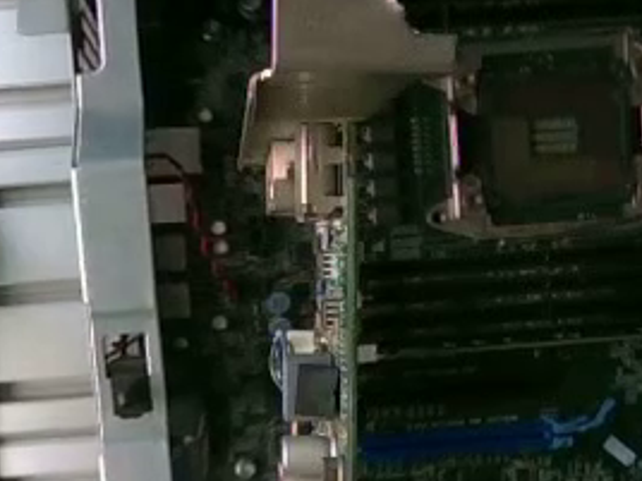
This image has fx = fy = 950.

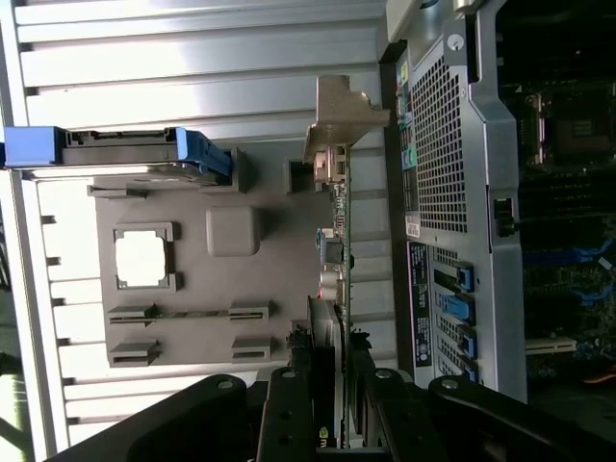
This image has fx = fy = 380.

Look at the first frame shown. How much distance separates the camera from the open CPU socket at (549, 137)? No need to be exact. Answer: About 381 mm from the camera.
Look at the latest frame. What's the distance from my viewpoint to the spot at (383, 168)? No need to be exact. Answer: 360 mm or so.
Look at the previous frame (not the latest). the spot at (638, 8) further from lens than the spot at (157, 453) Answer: yes
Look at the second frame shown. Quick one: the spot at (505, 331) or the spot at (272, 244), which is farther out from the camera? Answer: My answer is the spot at (272, 244).
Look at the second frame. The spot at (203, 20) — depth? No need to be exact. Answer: Depth: 349 mm.
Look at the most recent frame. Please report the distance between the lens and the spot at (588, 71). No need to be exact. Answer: The spot at (588, 71) sits about 336 mm away.
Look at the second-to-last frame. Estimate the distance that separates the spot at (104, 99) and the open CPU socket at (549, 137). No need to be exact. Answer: The distance is about 204 mm.
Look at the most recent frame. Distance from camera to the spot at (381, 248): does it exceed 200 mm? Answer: yes
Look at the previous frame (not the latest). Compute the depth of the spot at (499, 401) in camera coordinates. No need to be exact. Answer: It's about 376 mm away.
